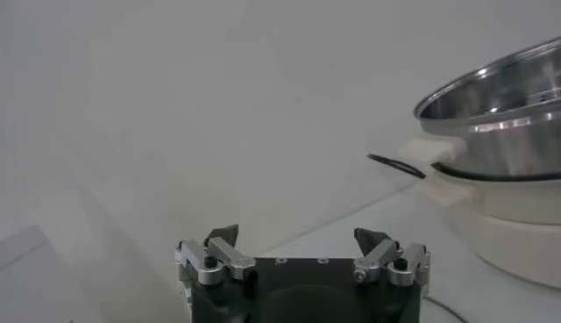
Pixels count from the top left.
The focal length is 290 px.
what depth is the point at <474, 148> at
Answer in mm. About 311 mm.
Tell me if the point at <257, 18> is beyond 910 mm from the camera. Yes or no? No.
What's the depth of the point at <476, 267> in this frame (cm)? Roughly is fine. About 40 cm.
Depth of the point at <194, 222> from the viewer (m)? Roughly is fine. About 0.68 m.
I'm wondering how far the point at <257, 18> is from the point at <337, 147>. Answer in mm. About 316 mm.
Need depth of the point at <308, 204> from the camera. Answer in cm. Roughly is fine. About 68 cm.
